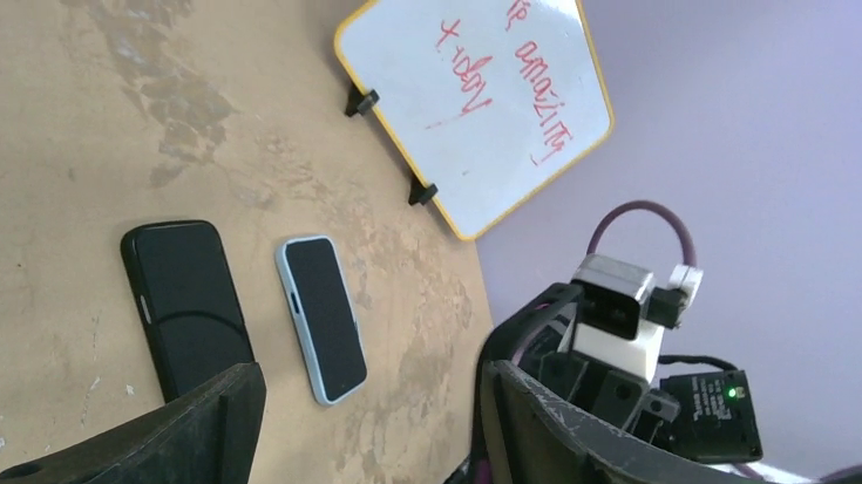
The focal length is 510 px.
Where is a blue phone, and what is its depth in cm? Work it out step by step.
Position in the image: (307, 264)
Opposite edges: (301, 237), (346, 397)
Span in the image = √((346 - 301)² + (397 - 237)²) = 166 px
Physical span ≈ 15.3 cm
Depth = focal length × physical span / span in the image = 510 × 15.3 / 166 = 47.0 cm
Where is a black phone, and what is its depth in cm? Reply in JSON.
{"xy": [170, 251], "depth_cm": 34.2}
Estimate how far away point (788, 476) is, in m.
0.69
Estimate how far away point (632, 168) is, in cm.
73.8
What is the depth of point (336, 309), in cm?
48.1
